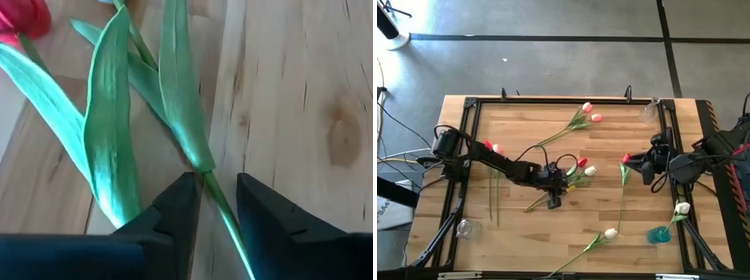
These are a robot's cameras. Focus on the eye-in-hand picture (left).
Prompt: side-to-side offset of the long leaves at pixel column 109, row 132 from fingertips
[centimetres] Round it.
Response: 4 cm to the left

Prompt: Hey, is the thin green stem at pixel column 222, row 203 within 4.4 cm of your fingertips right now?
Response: Yes

